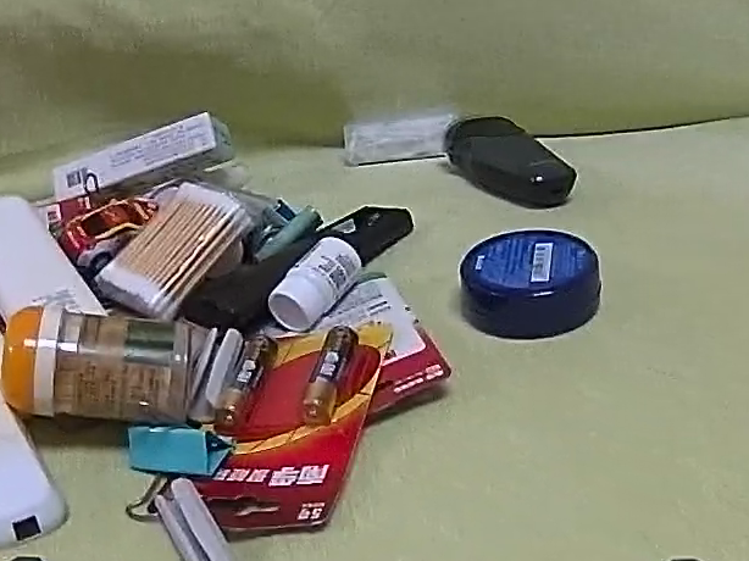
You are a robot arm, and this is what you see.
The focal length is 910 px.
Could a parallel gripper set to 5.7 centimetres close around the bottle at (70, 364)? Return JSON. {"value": true}
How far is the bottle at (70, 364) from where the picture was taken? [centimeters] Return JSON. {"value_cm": 35.4}
